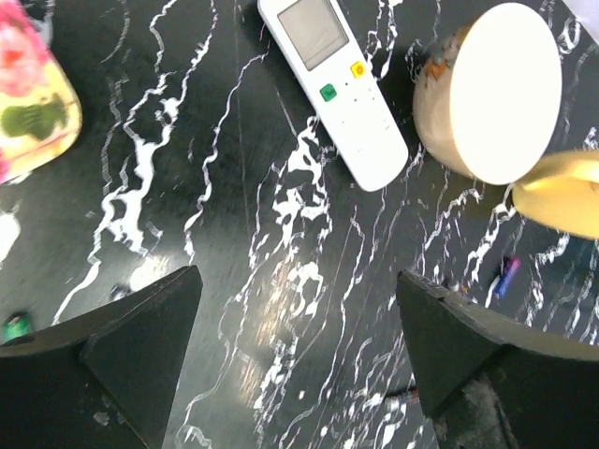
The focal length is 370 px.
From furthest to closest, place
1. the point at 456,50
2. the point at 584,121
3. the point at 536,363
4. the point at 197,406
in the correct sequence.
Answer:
the point at 584,121
the point at 197,406
the point at 456,50
the point at 536,363

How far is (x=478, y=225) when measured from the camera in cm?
35.1

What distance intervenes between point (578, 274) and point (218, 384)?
46.4 cm

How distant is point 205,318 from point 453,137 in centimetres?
19.9

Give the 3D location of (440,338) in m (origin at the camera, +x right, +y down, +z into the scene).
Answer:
(0.040, 0.031, 0.103)

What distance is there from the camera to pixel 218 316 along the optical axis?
24.7 centimetres

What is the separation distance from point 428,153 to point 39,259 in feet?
0.922

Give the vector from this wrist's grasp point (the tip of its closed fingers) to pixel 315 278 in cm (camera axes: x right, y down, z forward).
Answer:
(1.3, 1.9, 12.7)

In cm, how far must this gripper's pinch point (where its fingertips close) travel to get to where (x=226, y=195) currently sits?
10.3

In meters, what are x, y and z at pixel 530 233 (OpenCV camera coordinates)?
(0.250, 0.006, 0.394)

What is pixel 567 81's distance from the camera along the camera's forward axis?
1.220 feet

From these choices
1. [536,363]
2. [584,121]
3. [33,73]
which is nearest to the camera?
[536,363]

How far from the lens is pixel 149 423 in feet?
0.332

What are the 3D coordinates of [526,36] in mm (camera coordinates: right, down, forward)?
(153, -130, 244)

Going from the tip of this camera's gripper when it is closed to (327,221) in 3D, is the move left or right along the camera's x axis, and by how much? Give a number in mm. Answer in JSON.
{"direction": "right", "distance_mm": 21}

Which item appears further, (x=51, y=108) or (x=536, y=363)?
(x=51, y=108)

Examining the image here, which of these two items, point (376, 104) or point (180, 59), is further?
point (376, 104)

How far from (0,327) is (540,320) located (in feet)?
1.700

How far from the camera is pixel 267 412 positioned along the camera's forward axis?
28.1 cm

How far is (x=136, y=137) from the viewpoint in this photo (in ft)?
0.666

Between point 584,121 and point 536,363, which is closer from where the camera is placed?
point 536,363

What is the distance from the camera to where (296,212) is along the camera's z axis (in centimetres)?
25.8

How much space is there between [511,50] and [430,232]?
0.492ft

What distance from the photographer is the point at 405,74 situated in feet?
0.911

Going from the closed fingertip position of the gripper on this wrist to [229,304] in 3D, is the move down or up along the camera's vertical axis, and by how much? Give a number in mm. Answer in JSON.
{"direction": "down", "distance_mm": 33}

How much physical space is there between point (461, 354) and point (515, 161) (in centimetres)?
22.8

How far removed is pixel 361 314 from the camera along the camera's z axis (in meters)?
0.305
